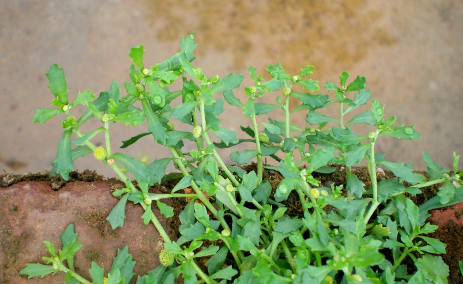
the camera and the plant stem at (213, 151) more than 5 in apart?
yes
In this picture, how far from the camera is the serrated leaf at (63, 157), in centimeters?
27.0 cm
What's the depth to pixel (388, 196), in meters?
0.298 m
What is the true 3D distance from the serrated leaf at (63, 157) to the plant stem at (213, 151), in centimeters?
6.1 cm
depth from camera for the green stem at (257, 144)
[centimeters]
30.3 cm
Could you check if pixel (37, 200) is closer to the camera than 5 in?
no
